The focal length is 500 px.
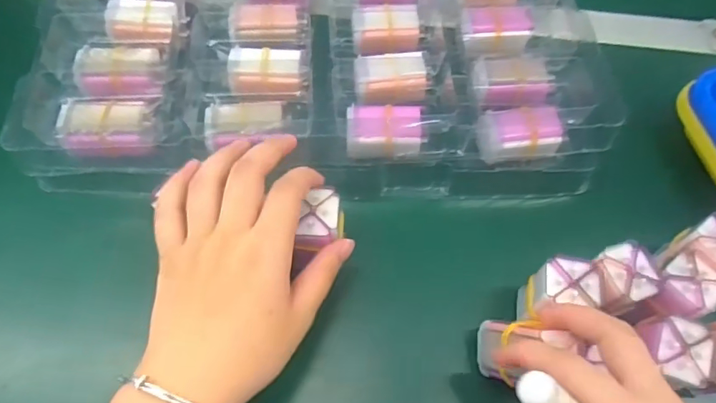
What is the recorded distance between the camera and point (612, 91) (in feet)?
1.11

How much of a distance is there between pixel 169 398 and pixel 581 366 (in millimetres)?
191

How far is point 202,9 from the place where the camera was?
41.6 centimetres

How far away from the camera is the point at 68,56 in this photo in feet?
1.27

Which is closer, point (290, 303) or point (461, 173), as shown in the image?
point (290, 303)

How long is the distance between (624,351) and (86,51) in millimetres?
413

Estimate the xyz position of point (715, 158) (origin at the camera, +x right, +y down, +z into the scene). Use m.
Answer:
(0.262, -0.032, 0.359)

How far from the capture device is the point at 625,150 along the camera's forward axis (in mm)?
413

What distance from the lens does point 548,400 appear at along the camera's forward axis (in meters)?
0.21

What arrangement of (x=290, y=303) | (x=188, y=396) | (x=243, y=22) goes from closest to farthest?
(x=188, y=396) → (x=290, y=303) → (x=243, y=22)

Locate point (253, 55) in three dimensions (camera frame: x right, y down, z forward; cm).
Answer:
(-8.1, -11.3, 39.2)

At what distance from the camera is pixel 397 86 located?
0.39 meters

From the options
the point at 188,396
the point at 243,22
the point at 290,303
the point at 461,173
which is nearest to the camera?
the point at 188,396

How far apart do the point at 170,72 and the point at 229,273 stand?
198 mm

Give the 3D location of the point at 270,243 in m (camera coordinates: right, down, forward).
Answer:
(-0.046, 0.022, 0.265)

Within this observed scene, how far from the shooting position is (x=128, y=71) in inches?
15.15

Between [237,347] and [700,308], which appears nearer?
[237,347]

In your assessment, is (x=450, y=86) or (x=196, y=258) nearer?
(x=196, y=258)

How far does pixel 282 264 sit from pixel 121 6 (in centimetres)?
28.5

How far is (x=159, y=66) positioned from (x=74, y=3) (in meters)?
0.09

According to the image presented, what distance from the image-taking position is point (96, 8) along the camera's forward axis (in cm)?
40.9

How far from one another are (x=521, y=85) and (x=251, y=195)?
0.23 m

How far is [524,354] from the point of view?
248 millimetres
